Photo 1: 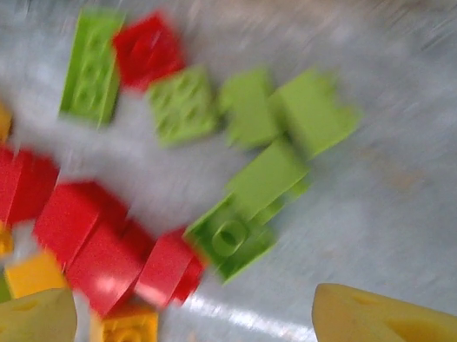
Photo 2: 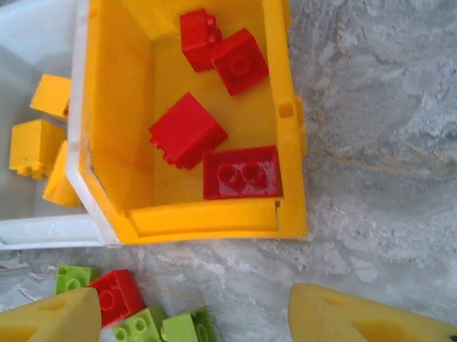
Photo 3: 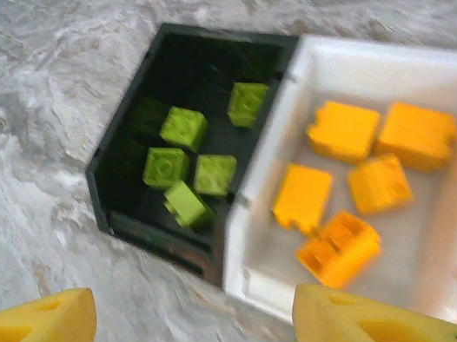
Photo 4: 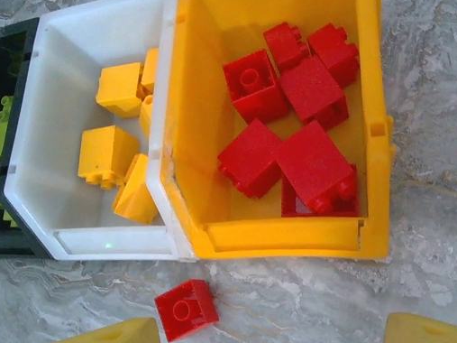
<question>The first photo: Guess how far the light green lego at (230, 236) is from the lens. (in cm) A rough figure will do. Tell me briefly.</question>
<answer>About 16 centimeters from the camera.</answer>
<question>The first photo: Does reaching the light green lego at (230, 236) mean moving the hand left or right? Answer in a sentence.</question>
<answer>For the light green lego at (230, 236), it's right.</answer>
